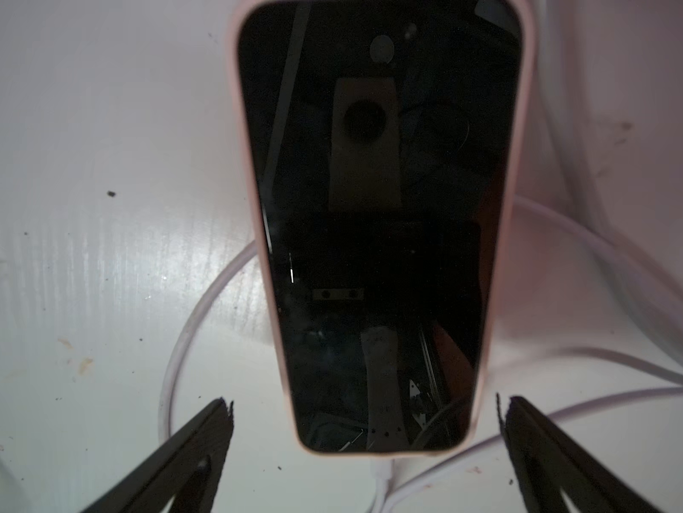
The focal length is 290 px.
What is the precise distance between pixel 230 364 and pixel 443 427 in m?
0.088

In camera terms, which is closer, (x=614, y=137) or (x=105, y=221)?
(x=614, y=137)

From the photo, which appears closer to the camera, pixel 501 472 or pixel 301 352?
pixel 301 352

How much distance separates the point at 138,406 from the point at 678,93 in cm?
22.5

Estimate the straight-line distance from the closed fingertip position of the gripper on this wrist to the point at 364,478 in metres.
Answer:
0.069

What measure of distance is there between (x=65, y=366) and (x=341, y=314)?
12.2cm

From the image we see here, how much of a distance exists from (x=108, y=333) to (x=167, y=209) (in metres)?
0.058

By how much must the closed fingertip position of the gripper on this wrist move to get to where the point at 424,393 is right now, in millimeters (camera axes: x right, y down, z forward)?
(23, -2, 10)

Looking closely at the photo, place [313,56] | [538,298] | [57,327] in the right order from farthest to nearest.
[57,327] → [538,298] → [313,56]

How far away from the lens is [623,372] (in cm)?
11.1

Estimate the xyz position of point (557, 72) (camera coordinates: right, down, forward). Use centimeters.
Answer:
(6.3, -5.0, 7.8)

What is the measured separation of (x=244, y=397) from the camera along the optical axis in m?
0.129

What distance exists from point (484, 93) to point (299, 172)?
55 millimetres

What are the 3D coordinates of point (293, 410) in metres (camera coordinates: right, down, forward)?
(-0.018, 0.055, 0.113)

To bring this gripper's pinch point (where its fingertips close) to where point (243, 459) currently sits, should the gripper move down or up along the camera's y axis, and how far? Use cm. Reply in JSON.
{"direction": "down", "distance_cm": 4.1}

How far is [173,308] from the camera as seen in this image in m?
0.116

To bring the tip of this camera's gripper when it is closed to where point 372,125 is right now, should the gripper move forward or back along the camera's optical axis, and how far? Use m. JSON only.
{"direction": "back", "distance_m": 0.017}

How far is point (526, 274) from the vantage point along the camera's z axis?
0.100 meters

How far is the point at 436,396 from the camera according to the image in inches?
4.16

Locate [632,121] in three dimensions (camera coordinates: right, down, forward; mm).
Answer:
(90, -39, 81)

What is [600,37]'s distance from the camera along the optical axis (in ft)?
0.244

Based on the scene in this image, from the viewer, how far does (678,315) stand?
3.94 inches

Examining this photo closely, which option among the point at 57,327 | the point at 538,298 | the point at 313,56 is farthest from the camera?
the point at 57,327

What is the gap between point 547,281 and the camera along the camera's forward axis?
3.96 inches

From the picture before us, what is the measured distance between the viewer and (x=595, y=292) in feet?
0.329

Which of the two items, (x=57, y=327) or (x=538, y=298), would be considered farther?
(x=57, y=327)

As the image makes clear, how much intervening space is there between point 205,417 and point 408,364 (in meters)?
0.065
